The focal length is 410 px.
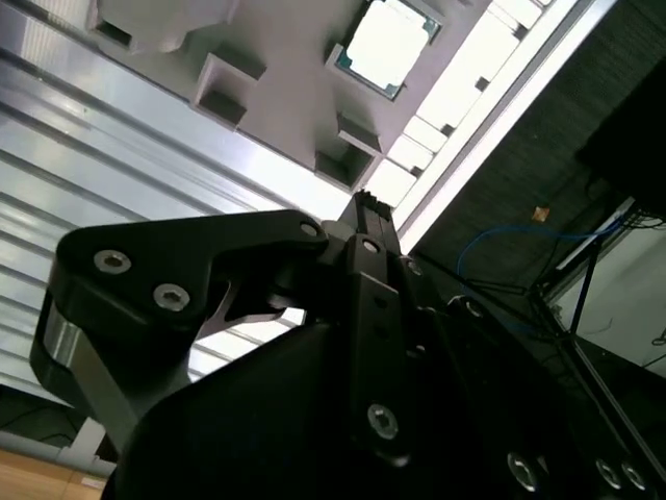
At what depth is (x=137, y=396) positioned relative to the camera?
0.070 metres

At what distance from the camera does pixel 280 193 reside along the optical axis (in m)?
0.344

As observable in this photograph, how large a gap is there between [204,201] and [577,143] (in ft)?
3.826

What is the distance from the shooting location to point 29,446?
0.842 m

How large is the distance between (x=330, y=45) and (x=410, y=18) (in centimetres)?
5.5

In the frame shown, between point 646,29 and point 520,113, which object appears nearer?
point 520,113

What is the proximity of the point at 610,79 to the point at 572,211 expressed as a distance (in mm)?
387

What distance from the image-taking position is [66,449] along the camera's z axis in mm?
855

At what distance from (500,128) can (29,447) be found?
1046 millimetres

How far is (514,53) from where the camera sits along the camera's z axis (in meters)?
0.286

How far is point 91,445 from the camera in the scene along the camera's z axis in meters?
0.871

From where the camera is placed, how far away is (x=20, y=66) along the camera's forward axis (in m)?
0.292

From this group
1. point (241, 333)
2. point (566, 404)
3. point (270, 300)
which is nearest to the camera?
point (566, 404)

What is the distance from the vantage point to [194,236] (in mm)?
94

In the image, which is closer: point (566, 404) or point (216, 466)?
point (216, 466)

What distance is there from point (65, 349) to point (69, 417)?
169.7 centimetres

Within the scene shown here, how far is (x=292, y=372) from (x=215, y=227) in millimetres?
43

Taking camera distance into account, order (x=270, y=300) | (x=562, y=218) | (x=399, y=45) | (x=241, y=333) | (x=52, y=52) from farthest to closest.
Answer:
(x=562, y=218) → (x=241, y=333) → (x=52, y=52) → (x=399, y=45) → (x=270, y=300)

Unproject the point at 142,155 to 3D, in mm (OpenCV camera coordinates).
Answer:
(-152, -74, 327)

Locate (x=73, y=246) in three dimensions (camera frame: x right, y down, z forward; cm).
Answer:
(-4.8, 0.0, 7.5)

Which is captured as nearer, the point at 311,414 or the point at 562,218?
the point at 311,414

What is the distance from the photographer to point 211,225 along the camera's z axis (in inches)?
3.94

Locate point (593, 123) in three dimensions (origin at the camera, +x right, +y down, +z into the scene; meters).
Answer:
(0.722, -0.344, 1.124)
